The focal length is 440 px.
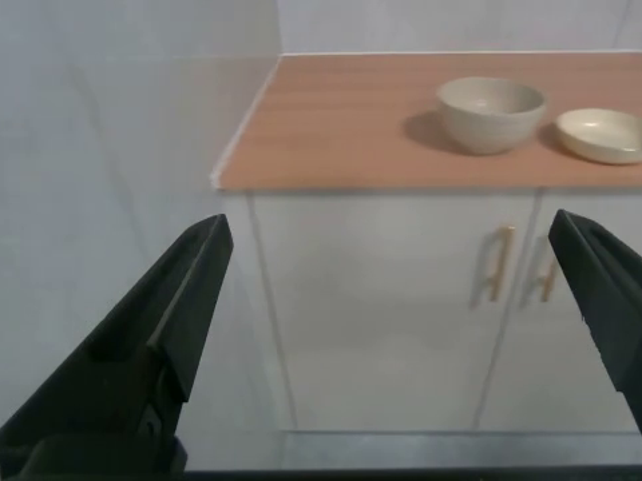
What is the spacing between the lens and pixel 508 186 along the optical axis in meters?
0.536

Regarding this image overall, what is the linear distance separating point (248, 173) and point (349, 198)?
13.4 cm

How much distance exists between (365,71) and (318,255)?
45.0 centimetres

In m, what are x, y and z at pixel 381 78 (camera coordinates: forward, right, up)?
(0.855, 0.122, 0.321)

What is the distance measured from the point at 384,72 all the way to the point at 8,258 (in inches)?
30.28

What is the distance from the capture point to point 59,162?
1.014ft

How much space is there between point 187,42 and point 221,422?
1.557 feet

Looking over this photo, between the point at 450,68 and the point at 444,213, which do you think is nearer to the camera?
the point at 444,213

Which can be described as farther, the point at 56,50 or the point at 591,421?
the point at 591,421

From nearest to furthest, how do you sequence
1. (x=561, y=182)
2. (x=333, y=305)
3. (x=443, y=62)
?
(x=561, y=182) < (x=333, y=305) < (x=443, y=62)

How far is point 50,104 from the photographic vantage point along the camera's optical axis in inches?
11.89

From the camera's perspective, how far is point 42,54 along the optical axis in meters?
0.296

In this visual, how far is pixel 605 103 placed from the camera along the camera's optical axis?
70.6 centimetres

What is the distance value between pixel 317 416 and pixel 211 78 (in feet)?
2.382

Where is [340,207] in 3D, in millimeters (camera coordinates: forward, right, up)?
(590, 28, 44)

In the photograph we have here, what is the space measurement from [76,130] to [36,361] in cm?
16.0

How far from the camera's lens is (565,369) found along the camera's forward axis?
0.801m

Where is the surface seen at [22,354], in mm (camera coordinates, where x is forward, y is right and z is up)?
(273, -177, -68)

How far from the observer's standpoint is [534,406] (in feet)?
2.921

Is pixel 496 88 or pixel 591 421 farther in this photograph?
pixel 591 421

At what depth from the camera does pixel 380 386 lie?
34.26 inches

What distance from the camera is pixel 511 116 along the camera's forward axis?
50.6 centimetres

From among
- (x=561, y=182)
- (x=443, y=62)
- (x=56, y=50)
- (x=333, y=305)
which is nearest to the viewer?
(x=56, y=50)
